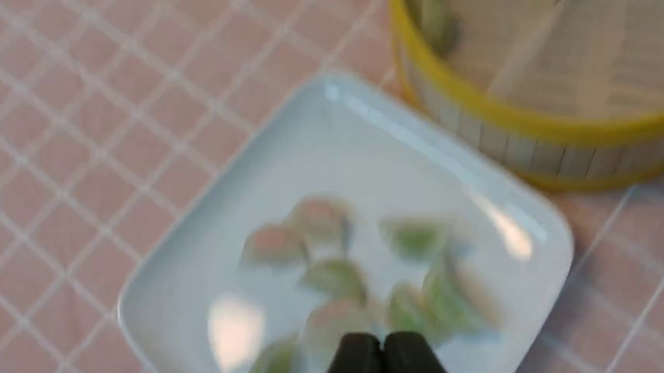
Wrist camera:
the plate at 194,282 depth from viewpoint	48.9 cm.
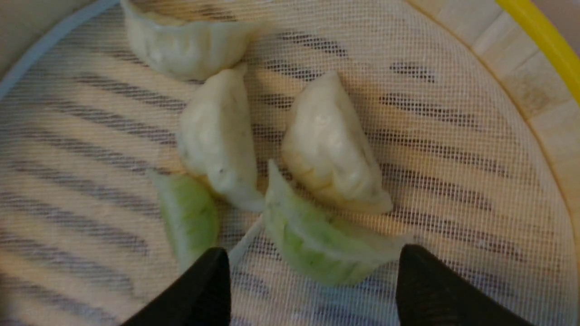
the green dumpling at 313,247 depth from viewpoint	14.2 cm.
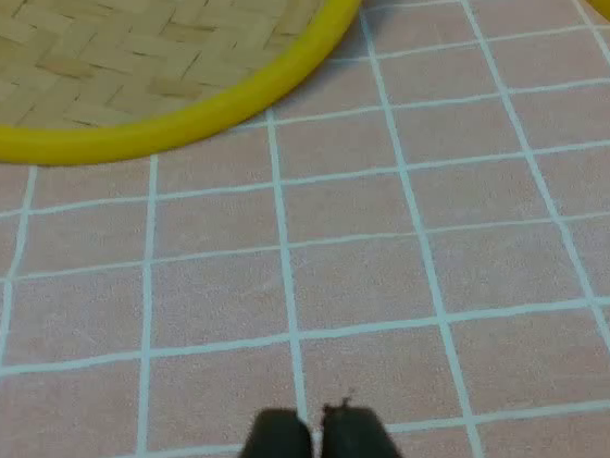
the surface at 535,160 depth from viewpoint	36.6 cm.
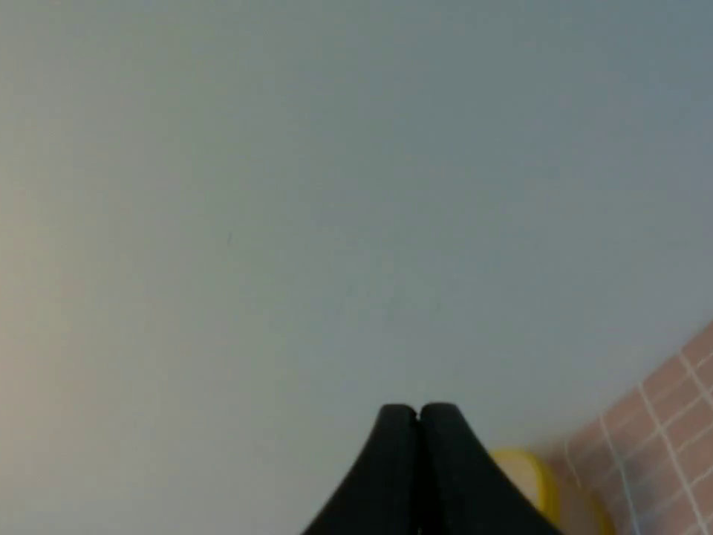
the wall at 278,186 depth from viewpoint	60.9 cm.
